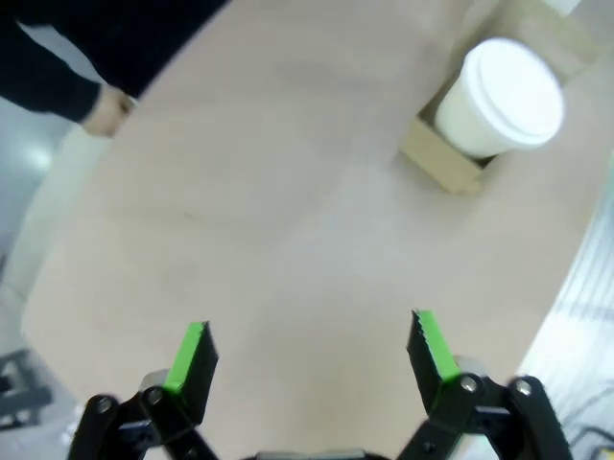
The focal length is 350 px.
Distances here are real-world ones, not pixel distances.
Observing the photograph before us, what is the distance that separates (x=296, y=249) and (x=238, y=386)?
0.175 m

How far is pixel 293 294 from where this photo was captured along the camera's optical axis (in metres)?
0.381

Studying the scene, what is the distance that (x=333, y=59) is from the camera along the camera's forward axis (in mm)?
412

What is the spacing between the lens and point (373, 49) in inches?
16.13

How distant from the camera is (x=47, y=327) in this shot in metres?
0.401

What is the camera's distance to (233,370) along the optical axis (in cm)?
37.6

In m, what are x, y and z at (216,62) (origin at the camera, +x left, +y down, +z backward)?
(0.124, -0.236, -0.426)

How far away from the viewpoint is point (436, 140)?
30.4 centimetres

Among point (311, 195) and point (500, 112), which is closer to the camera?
point (500, 112)

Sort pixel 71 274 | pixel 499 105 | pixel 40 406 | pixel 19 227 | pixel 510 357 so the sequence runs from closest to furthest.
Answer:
pixel 499 105 → pixel 510 357 → pixel 71 274 → pixel 40 406 → pixel 19 227

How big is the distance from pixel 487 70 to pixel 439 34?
0.851 ft

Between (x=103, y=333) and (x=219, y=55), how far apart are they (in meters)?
0.410

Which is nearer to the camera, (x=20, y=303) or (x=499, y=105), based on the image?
(x=499, y=105)

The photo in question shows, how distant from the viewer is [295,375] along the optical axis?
370mm

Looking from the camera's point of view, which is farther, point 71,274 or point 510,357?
point 71,274

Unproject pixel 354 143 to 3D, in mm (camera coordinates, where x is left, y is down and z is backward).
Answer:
(-56, -108, -396)

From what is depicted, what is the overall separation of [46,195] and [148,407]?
184.1 centimetres

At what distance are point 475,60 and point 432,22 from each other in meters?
0.268

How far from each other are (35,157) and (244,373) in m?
1.857

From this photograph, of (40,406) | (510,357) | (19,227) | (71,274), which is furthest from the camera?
(19,227)

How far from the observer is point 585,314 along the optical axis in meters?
0.474

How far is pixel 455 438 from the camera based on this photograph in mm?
72

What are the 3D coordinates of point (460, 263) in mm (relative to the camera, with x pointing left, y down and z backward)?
(-174, 32, -370)
